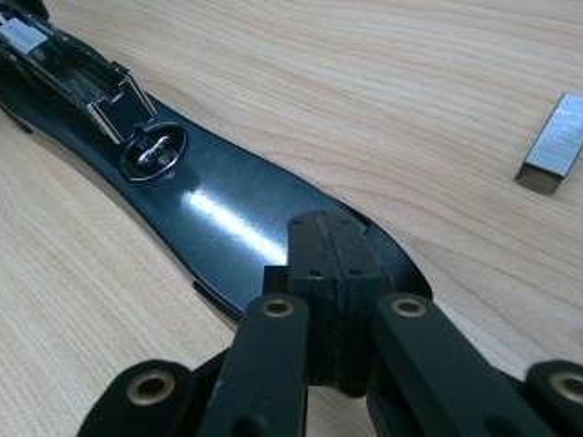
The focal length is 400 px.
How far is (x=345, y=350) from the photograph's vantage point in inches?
2.84

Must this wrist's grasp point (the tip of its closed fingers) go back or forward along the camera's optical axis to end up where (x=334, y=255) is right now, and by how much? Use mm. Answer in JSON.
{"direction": "back", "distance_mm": 36}

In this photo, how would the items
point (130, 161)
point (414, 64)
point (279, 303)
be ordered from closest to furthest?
1. point (279, 303)
2. point (130, 161)
3. point (414, 64)

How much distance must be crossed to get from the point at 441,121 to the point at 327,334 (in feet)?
0.368

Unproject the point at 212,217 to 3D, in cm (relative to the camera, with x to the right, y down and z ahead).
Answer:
(-2.7, 0.0, 13.3)

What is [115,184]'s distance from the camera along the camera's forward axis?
0.150 meters

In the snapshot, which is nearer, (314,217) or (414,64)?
(314,217)

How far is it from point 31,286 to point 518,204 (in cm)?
17.5

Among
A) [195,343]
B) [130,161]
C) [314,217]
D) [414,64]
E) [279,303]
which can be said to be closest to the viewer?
[279,303]

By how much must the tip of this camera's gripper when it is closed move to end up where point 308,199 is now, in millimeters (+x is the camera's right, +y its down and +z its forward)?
(-1, -13, 17)

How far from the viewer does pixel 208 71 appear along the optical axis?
19.2 centimetres

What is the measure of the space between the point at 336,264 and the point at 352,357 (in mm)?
17

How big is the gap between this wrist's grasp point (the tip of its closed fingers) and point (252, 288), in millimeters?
23

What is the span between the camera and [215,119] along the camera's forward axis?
175 millimetres

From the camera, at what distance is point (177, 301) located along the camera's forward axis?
0.133 m

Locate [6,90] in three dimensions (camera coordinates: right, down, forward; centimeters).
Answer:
(-13.3, -6.0, 18.1)

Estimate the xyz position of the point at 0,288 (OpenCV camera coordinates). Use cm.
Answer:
(-11.1, 2.7, 14.9)

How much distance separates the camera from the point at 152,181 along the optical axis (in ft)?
0.477

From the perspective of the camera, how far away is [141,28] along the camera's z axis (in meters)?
0.223

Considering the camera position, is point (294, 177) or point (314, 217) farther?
point (294, 177)

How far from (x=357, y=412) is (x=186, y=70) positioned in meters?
0.170

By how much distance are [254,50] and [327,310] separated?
16.1cm

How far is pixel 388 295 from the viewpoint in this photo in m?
0.066

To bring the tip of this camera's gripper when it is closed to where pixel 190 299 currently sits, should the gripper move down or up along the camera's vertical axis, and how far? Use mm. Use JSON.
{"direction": "down", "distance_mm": 21}

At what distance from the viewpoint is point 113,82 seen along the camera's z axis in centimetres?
13.3

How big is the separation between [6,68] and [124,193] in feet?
0.312

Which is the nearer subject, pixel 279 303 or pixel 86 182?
pixel 279 303
